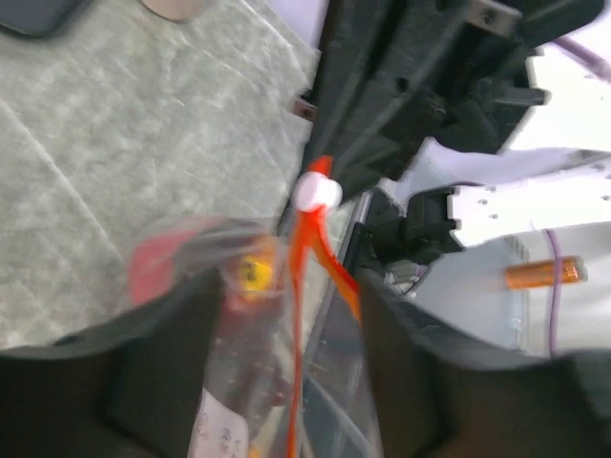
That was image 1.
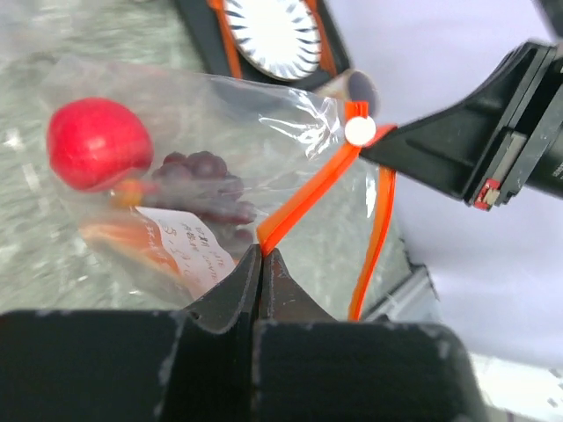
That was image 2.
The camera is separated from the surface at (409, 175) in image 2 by 24.9 centimetres.
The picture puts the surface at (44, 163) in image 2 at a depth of 37.2 centimetres.
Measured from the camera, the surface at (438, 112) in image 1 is 18.1 centimetres away.
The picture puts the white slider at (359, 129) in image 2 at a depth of 24.7 centimetres.
